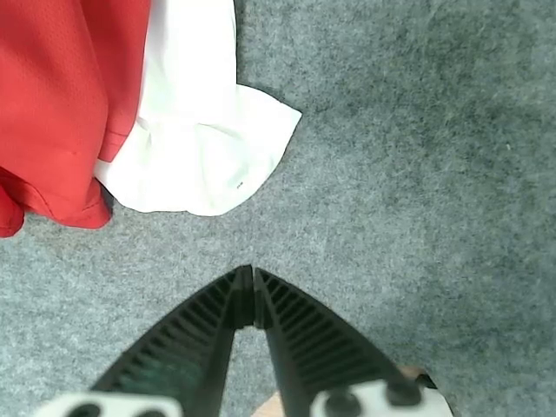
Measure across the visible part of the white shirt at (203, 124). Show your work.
Real size ≈ 9.6 cm
Opposite edges: (173, 211), (236, 33)
Size in pixels = √((236 − 173)² + (211 − 33)²) = 189 px
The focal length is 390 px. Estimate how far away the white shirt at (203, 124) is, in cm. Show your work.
Distance from the camera = focal length × real size ÷ size in pixels = 390 × 9.6 ÷ 189 = 19.8 cm
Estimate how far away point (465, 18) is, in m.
0.199
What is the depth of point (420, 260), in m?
0.228
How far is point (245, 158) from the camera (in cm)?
20.6
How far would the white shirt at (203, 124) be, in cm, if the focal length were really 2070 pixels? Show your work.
Distance from the camera = focal length × real size ÷ size in pixels = 2070 × 9.6 ÷ 189 = 105.1 cm
